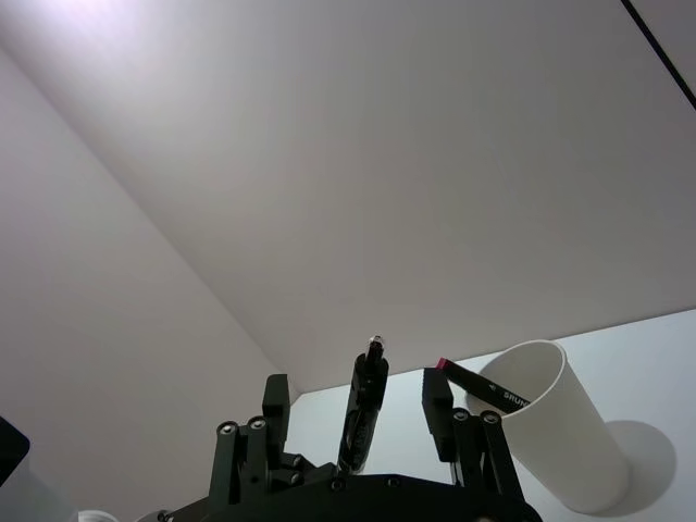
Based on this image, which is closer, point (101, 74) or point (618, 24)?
point (618, 24)

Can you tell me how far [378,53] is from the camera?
1.548 feet

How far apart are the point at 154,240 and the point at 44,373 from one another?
305 mm

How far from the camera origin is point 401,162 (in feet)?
1.74

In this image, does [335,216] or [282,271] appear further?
[282,271]

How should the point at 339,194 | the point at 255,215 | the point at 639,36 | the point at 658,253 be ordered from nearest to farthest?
the point at 639,36, the point at 658,253, the point at 339,194, the point at 255,215

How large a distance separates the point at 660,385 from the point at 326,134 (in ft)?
1.51

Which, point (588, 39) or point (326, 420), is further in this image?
point (326, 420)

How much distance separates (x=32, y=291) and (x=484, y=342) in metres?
0.72

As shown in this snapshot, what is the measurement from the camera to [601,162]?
1.394 feet

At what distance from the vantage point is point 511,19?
0.39 metres

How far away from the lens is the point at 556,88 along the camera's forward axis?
15.98 inches

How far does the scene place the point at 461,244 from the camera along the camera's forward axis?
0.55 m

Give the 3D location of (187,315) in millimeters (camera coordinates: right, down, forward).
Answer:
(-322, 109, 845)

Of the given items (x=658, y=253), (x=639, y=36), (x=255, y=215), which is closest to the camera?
(x=639, y=36)

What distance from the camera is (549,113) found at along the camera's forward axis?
1.380ft

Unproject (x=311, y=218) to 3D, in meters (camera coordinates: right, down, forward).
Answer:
(-0.059, -0.066, 0.652)

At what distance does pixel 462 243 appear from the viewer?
54.9cm

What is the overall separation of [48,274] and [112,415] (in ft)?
0.86

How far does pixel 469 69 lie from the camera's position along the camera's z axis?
433 millimetres

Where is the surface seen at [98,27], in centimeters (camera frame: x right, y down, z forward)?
(-39.8, -36.9, 66.8)

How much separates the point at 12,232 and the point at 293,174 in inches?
19.39

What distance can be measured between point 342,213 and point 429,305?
0.610ft
